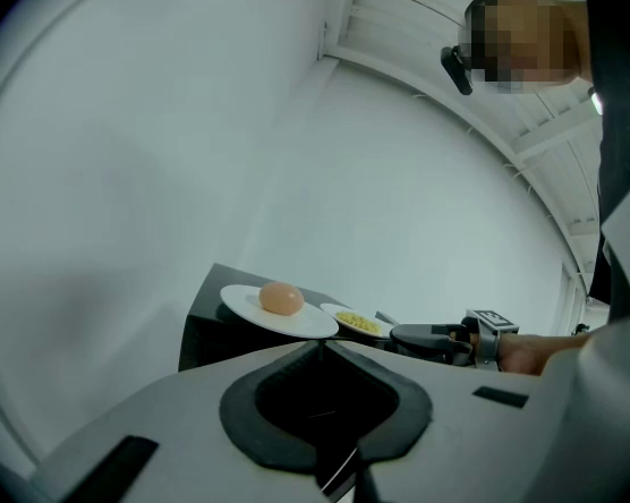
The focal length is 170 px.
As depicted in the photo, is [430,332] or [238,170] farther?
[238,170]

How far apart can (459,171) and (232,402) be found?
161.7 cm

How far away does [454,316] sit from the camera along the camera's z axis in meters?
0.932

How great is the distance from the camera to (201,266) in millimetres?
683

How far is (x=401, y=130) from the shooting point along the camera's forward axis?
3.208ft

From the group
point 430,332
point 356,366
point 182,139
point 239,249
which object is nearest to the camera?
point 356,366

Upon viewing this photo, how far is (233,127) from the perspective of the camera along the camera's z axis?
0.572 m

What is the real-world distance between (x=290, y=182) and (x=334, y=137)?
41.0 centimetres

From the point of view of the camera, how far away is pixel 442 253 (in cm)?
94.7

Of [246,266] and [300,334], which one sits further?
[246,266]

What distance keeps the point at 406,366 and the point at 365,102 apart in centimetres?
147.3

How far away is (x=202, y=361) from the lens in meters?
0.123

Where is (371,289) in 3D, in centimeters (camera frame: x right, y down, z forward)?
(30.9, 20.9, 89.9)

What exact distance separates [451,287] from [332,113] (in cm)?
138.6

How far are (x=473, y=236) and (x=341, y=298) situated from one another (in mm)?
1079

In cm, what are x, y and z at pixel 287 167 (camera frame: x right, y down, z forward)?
(-15.6, -47.3, 90.0)

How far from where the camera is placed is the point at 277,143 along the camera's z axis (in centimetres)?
89.7

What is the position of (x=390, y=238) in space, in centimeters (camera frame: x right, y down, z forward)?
(42.8, -7.6, 92.3)

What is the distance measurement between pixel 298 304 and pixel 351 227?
0.760 meters

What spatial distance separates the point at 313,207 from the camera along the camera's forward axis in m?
0.900

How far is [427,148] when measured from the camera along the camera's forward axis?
98.5cm

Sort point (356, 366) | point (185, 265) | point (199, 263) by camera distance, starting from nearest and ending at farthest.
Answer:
point (356, 366) → point (185, 265) → point (199, 263)
